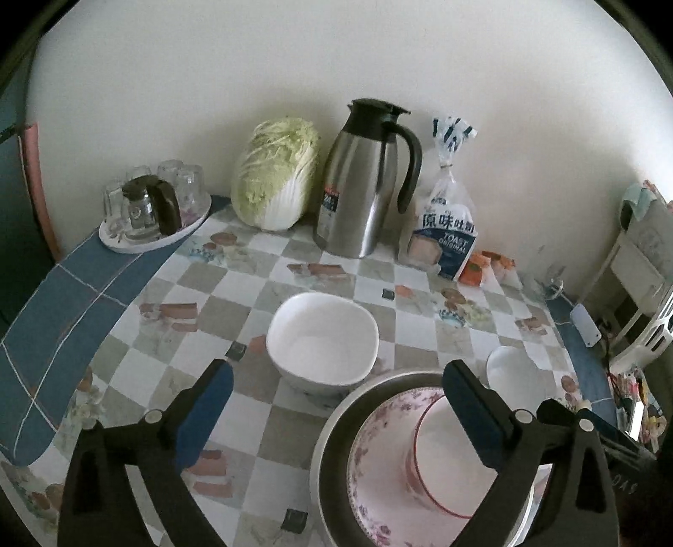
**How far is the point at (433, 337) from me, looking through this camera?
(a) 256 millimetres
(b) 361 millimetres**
(b)

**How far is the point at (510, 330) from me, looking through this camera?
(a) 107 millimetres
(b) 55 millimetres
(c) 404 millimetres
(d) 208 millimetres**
(c)

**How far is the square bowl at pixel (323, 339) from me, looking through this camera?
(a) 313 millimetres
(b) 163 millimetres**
(a)

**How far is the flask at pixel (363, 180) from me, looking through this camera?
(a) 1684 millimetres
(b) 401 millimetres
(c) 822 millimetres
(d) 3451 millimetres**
(b)

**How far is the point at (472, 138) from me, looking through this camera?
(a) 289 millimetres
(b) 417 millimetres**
(b)

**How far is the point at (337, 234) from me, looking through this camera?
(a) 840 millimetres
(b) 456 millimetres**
(b)

